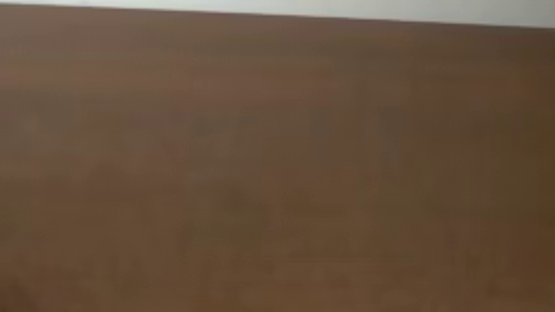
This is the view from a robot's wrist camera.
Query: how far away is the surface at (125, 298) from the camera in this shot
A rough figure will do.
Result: 33 centimetres.
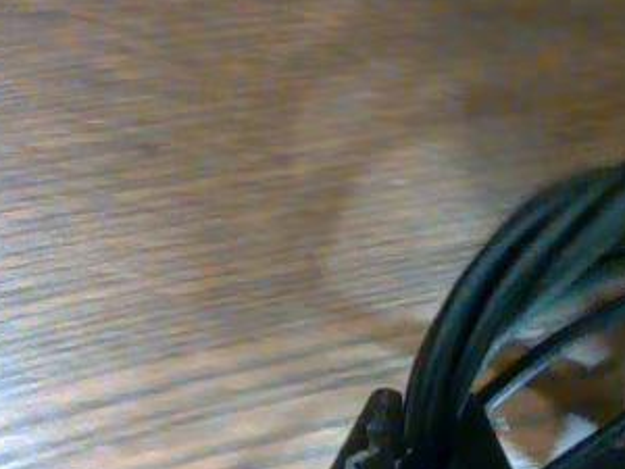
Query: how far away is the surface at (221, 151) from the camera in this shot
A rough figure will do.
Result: 11 centimetres.
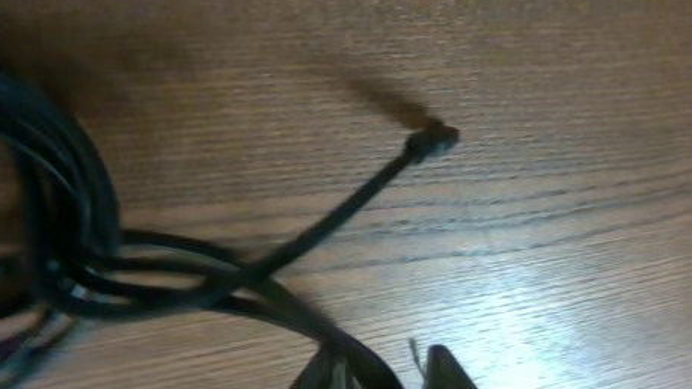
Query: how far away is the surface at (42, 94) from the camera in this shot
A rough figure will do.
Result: 14 centimetres.
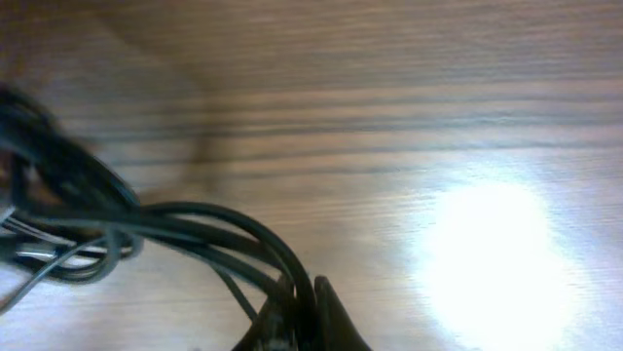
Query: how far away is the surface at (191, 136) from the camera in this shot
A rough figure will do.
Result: 14 centimetres.
